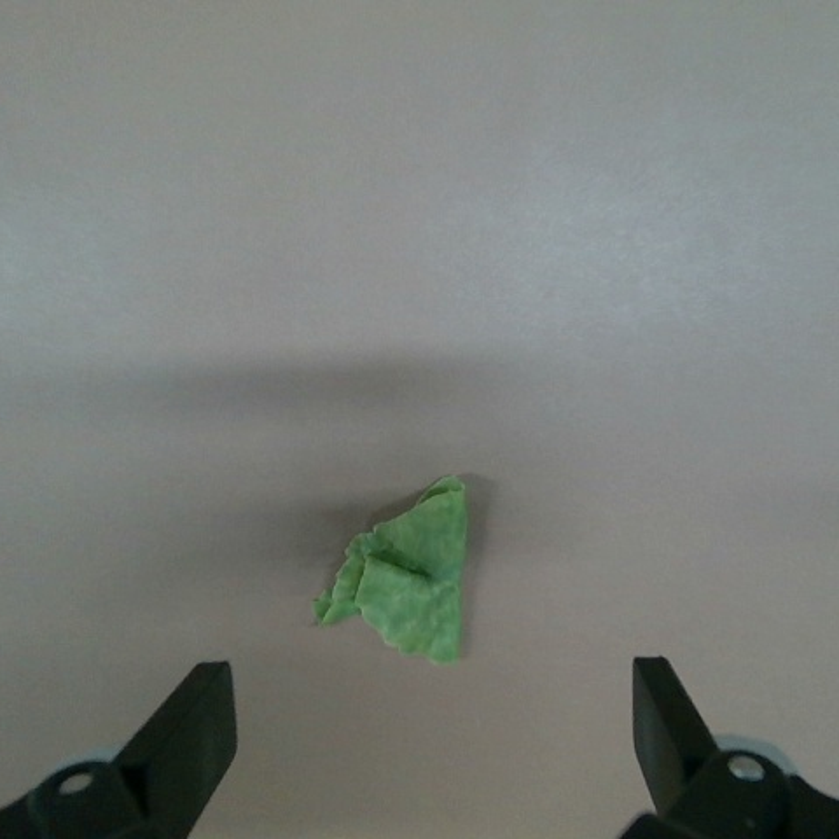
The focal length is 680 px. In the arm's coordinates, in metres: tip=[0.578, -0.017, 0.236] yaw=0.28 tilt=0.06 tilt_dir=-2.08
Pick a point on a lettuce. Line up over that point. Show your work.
Lettuce: pixel (406, 586)
Going straight down, the gripper lands at: (474, 458)
Error right in the image ~ -0.042 m
Error up in the image ~ -0.076 m
Image right, in the arm's axes = (cos(yaw), sin(yaw)) = (cos(0.28), sin(0.28)) = (0.961, 0.276)
Image up, in the arm's axes = (-sin(yaw), cos(yaw)) = (-0.276, 0.961)
Move = error right * image right + error up * image up = -0.042 * (0.961, 0.276) + (-0.076) * (-0.276, 0.961) = (-0.019, -0.085) m
Target = tip + move = (0.578, -0.017) + (-0.019, -0.085) = (0.559, -0.102) m
Length of the move = sqrt((-0.019)**2 + (-0.085)**2) = 0.087 m
Already lined up (within 0.02 m)? 0.087 >= 0.02, so no
